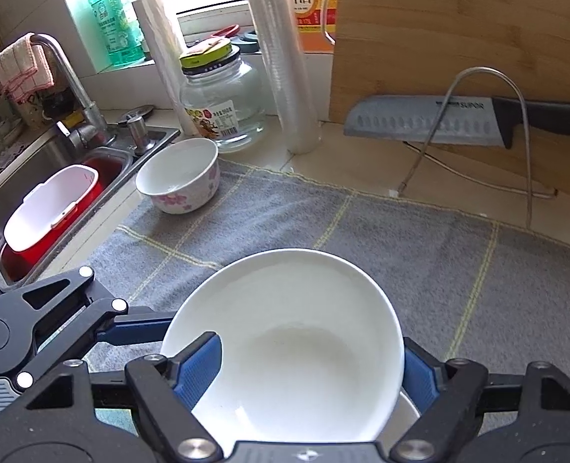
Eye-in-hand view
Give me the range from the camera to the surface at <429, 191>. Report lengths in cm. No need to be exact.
37 centimeters
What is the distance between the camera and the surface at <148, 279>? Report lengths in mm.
377 millimeters
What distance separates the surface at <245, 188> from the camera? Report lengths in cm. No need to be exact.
44 centimeters
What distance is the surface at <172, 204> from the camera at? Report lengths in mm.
407 millimeters
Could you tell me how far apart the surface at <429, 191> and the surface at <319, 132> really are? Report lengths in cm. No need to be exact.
17 centimeters
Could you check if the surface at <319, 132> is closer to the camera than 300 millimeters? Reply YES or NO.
NO
